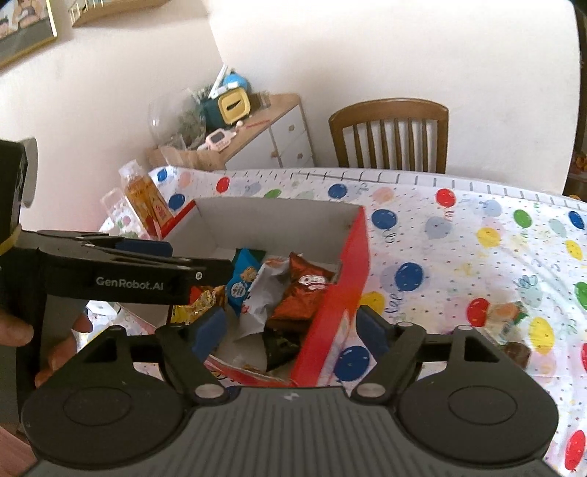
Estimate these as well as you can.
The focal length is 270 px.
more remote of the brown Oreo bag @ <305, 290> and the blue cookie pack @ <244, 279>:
the blue cookie pack
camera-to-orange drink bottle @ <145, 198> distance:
19.2 inches
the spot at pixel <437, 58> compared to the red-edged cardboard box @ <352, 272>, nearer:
the red-edged cardboard box @ <352, 272>
